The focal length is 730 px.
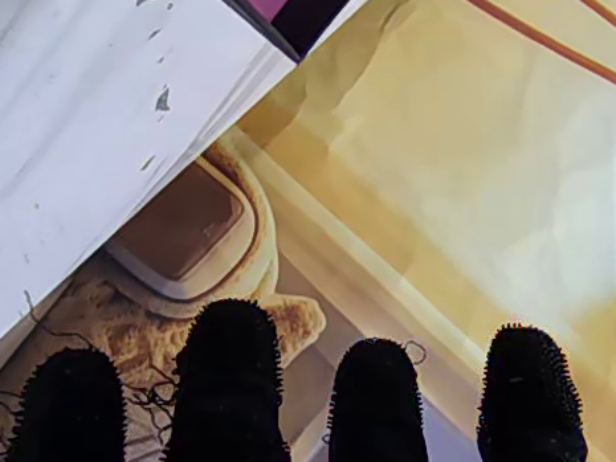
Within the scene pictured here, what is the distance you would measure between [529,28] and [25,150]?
1.622 feet

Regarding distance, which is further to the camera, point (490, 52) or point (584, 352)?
point (490, 52)

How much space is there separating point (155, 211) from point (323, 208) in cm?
13.0

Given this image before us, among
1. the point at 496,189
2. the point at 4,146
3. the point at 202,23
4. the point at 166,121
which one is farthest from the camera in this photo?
the point at 496,189

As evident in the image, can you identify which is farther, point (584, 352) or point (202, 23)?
point (584, 352)

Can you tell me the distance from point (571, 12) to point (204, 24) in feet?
1.428

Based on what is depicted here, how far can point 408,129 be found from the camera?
61.3cm

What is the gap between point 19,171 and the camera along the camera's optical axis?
12.38 inches

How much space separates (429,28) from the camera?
64.6cm

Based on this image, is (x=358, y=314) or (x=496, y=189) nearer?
(x=358, y=314)

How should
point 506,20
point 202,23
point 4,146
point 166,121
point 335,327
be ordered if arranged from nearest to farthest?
point 4,146 < point 202,23 < point 166,121 < point 335,327 < point 506,20

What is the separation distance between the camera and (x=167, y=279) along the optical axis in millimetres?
552

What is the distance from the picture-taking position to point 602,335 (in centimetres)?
57.4

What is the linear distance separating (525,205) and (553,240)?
37 mm

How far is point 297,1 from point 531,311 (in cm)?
41.2

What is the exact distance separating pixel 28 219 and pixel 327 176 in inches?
11.03

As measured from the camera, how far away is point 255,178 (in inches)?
22.99

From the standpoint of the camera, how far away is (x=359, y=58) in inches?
24.72

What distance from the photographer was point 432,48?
0.641 metres

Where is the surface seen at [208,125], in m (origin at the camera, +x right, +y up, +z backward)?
(-0.062, 0.066, -0.473)

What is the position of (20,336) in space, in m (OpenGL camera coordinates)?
(-0.204, -0.077, -0.528)

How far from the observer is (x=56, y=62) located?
279mm

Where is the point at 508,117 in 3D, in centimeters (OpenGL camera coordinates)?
(17.4, 9.7, -62.6)
